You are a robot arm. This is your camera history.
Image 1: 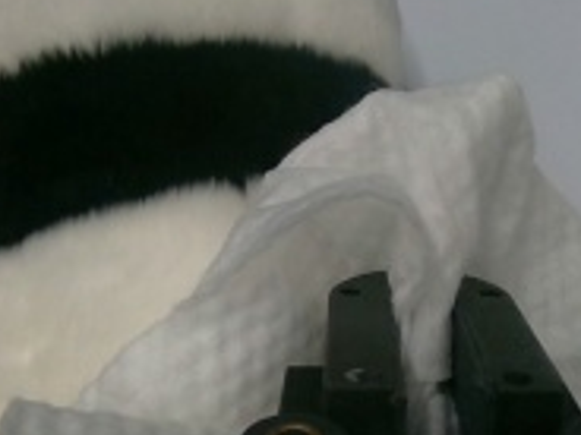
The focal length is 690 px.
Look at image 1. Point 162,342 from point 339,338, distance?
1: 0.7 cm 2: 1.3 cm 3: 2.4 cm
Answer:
3
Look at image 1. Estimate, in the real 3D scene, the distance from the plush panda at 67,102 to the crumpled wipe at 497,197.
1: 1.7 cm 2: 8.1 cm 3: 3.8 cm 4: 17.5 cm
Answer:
2
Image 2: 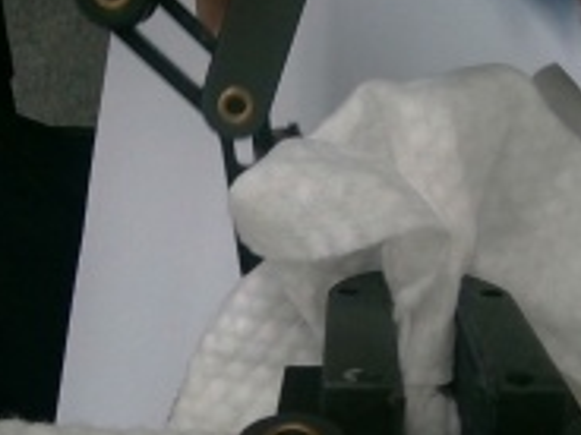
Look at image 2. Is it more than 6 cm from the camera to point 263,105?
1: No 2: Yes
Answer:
2
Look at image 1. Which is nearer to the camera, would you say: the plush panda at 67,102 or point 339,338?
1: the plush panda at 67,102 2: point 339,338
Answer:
2
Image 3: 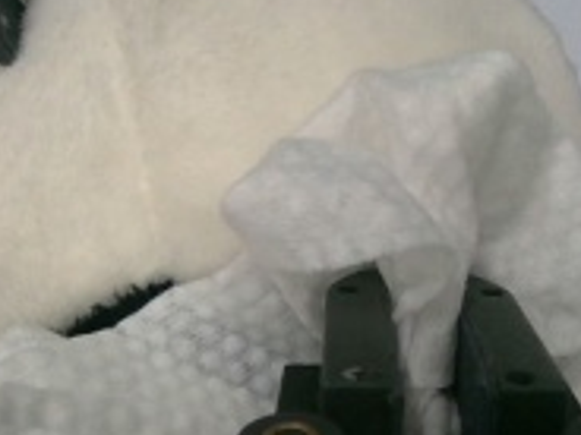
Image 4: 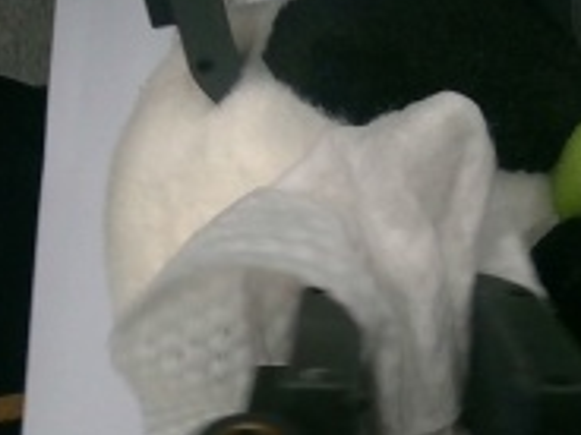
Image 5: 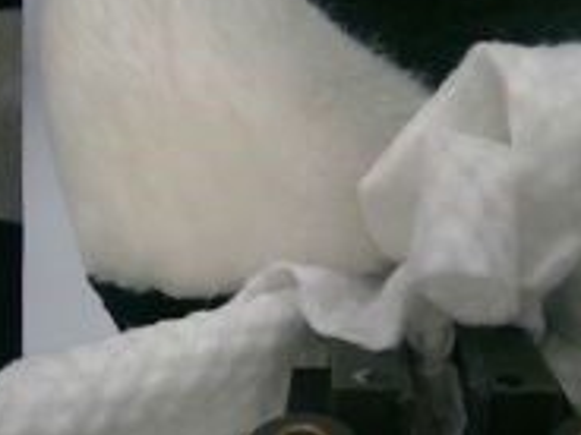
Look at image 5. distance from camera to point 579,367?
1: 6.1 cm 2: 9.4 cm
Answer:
2
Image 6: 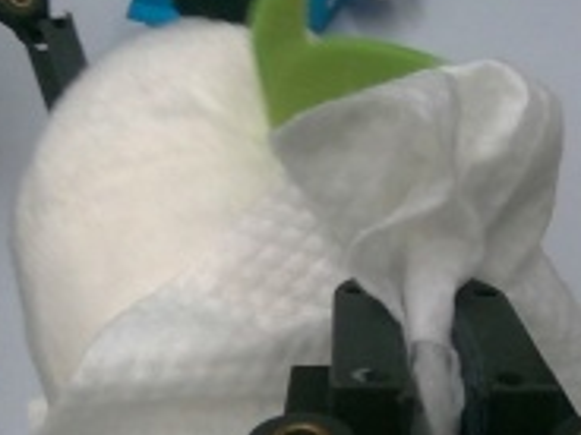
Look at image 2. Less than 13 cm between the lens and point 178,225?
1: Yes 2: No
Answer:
2
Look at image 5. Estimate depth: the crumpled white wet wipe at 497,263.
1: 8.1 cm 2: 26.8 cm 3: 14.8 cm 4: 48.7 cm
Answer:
1
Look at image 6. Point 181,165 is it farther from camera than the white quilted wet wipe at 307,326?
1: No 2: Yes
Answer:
2
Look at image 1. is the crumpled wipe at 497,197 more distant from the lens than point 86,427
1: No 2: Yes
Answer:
2
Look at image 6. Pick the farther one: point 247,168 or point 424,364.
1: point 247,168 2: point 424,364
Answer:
1
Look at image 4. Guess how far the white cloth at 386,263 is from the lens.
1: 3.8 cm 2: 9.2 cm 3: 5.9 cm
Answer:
2
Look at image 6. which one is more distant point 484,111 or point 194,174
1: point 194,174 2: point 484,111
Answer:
1
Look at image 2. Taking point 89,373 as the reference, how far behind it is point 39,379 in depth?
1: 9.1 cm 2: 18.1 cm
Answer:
1
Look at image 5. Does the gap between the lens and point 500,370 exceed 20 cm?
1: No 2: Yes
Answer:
1
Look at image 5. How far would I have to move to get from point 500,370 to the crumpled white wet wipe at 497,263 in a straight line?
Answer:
1.3 cm.
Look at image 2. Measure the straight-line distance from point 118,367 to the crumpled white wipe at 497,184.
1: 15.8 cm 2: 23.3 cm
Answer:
1
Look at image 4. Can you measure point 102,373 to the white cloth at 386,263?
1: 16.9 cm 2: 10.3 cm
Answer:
1
